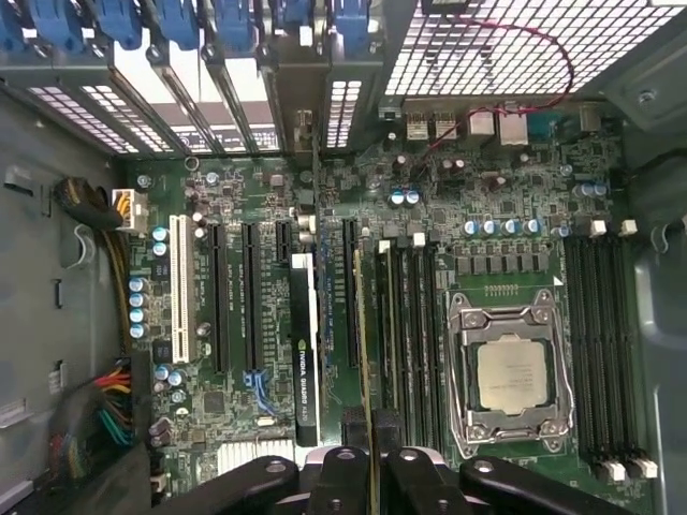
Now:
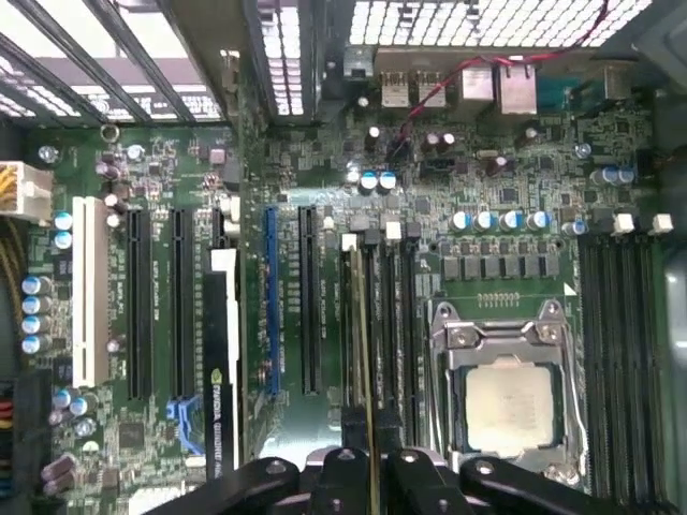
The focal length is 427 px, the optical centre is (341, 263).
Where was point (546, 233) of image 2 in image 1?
[538, 236]
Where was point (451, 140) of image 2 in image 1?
[461, 164]
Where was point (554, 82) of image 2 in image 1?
[542, 116]
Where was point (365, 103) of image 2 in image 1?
[393, 137]
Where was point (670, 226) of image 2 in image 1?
[635, 229]
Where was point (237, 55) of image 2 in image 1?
[310, 112]
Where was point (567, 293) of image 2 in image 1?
[555, 283]
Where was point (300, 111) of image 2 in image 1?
[343, 144]
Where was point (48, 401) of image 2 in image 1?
[151, 375]
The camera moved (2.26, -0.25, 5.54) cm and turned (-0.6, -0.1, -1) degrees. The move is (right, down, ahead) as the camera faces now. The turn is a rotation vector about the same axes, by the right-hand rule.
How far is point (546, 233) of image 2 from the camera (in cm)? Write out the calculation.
In image 1: (538, 236)
Lens distortion: small
With the camera's turn undone = (538, 236) rotated by (0.6, 0.1, 1) degrees = (540, 235)
Disparity in x = 540 - 546 = -6 px, too small to triangulate
Depth: about 22.0 cm
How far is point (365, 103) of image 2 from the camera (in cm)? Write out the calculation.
In image 1: (393, 137)
Lens distortion: small
With the camera's turn undone = (393, 137) rotated by (0.6, 0.1, 1) degrees = (396, 133)
Disparity in x = 396 - 365 = 31 px
Pixels from centre = 396 - 341 = 55 px
Depth = (focal length * move right - pixels from centre * move ahead) / disparity = (427 * 2.26 - 55 * 5.54) / 31 = (965.02 - 304.7) / 31 = 660.32 / 31 = 21.3 cm
